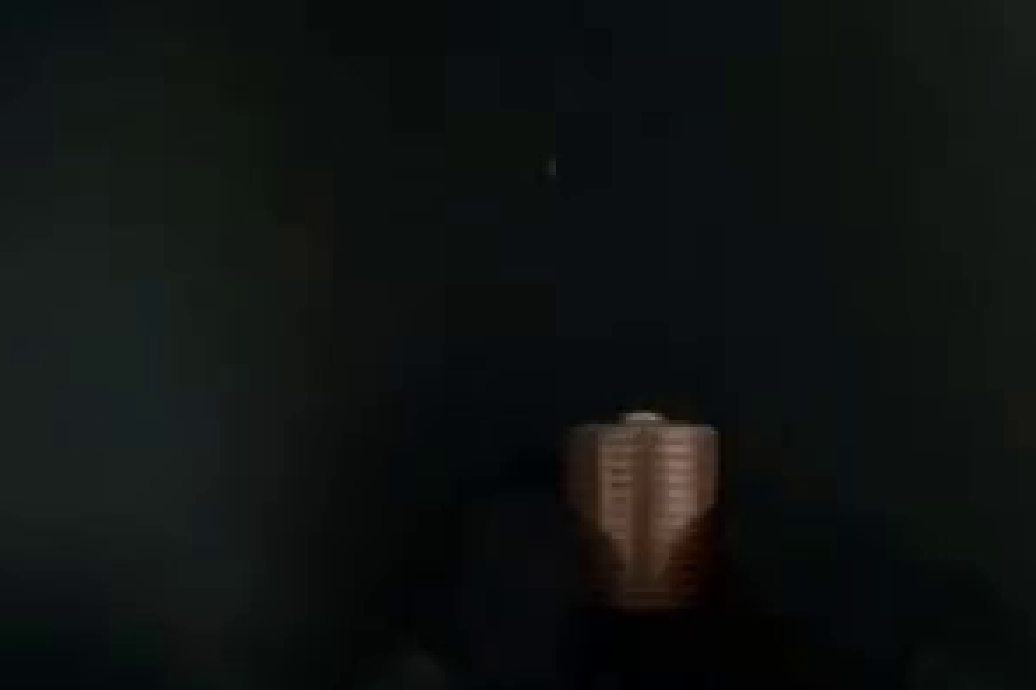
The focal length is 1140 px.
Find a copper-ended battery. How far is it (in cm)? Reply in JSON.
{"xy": [638, 506], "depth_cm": 9.9}
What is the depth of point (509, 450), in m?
0.107
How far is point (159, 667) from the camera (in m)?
0.102
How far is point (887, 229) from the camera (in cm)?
11.2
